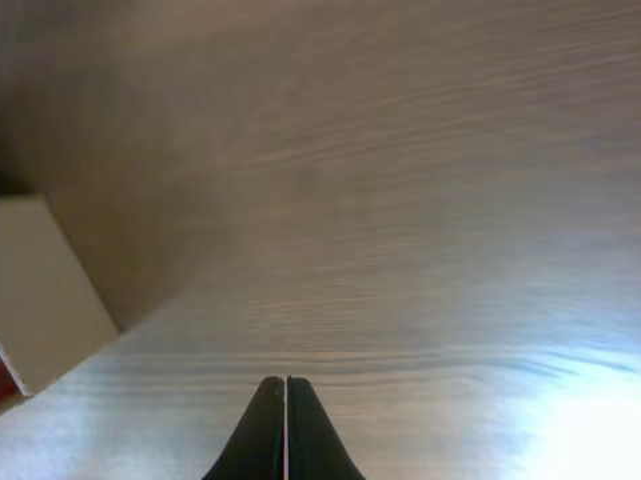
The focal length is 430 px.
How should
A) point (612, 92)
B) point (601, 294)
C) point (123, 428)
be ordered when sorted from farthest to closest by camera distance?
1. point (123, 428)
2. point (601, 294)
3. point (612, 92)

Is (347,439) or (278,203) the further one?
(347,439)

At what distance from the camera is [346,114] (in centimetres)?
28.8

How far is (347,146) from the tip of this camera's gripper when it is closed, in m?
0.222

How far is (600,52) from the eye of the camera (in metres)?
0.262

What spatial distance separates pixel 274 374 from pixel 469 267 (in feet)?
0.536

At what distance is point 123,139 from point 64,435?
0.905ft

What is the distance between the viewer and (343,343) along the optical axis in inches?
12.59

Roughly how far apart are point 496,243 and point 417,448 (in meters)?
0.163

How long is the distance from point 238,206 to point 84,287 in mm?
147

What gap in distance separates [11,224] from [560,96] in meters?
0.376

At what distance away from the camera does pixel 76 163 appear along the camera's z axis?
323 mm

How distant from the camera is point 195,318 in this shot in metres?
0.334

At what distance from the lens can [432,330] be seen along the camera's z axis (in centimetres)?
30.9

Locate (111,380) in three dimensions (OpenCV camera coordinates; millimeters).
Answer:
(-179, 121, 357)

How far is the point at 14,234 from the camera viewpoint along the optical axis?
0.295m

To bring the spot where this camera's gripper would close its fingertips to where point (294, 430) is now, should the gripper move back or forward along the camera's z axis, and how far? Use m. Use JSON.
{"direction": "back", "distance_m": 0.024}

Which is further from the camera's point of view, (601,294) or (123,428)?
(123,428)

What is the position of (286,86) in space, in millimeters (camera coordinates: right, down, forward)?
(-23, -104, 290)

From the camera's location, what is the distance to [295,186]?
0.993ft

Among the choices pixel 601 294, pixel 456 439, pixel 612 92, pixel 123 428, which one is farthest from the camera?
pixel 123 428

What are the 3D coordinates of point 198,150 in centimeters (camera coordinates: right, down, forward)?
(-8.9, -6.5, 30.7)

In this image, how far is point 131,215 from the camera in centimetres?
32.5

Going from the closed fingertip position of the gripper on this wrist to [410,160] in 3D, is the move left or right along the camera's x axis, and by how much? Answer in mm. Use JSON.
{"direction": "right", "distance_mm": 66}

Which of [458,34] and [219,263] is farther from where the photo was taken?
[219,263]

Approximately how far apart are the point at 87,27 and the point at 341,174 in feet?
0.704

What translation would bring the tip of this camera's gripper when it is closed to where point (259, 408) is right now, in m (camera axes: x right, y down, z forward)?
(-0.003, -0.005, -0.018)
